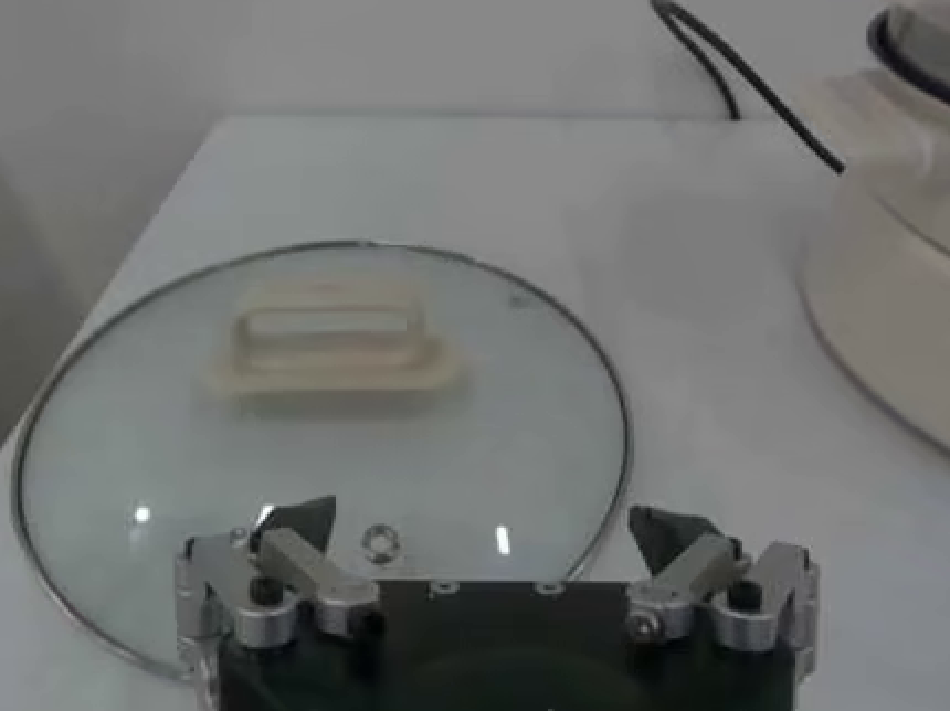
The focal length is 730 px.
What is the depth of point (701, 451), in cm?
34.0
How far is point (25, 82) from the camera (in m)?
0.617
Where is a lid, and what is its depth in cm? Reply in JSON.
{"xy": [376, 376], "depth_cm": 32.6}
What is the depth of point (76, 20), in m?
0.587
